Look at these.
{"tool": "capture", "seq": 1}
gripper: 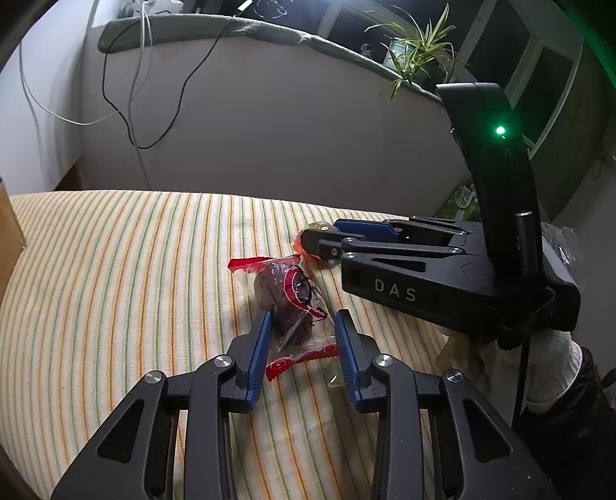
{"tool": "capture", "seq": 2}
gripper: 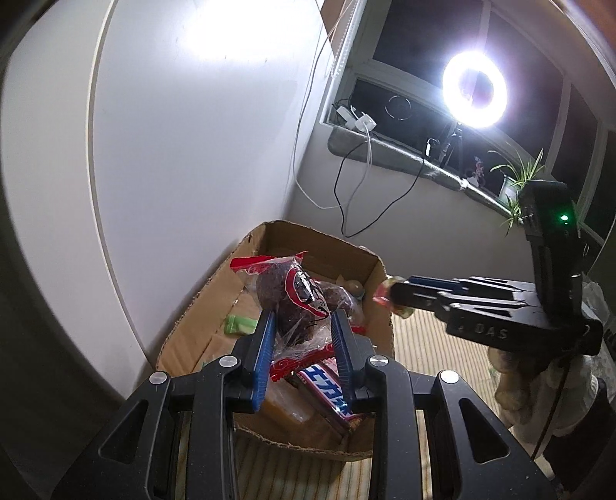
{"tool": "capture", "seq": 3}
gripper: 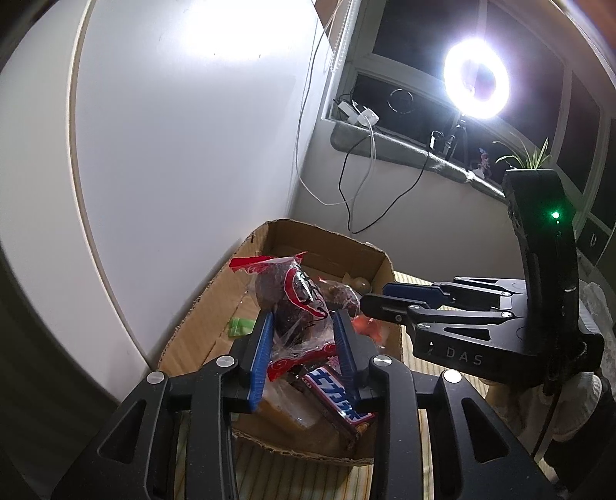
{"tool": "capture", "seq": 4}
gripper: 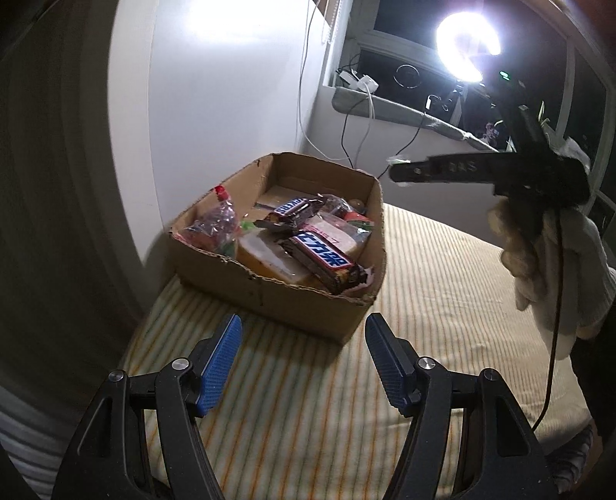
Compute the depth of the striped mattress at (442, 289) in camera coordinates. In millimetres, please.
roughly 265 mm
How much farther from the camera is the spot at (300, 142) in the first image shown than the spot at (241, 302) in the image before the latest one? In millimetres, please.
241 mm
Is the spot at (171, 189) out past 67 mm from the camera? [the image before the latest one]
yep
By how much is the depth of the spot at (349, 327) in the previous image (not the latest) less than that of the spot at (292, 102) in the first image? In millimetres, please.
322 mm
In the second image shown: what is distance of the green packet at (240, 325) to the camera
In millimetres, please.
roughly 235 mm
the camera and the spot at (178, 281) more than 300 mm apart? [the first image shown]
nope
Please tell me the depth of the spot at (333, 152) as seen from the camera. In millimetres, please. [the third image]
roughly 603 mm
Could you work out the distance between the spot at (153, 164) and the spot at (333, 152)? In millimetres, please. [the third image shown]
roughly 577 mm
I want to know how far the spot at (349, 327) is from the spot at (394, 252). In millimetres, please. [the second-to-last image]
roughly 684 mm
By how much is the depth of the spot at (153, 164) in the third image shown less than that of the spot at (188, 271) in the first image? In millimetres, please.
41 mm
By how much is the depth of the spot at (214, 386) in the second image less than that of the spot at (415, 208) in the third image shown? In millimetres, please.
577 mm
